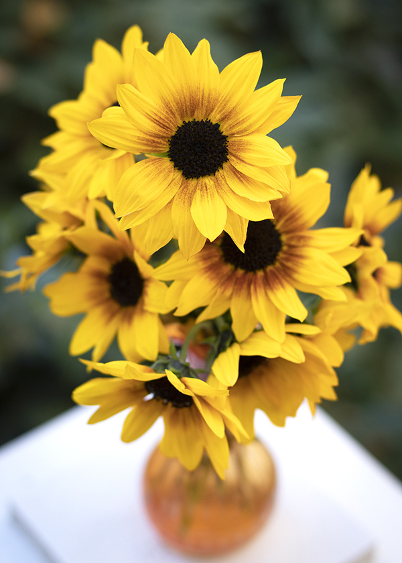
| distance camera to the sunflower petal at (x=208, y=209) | 40.7 centimeters |
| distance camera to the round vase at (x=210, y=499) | 58.6 centimeters |
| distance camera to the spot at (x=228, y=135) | 42.1 centimeters |
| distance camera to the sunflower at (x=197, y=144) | 42.0 centimeters |
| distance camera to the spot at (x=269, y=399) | 48.4 centimeters |
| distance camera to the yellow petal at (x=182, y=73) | 40.8 centimeters |
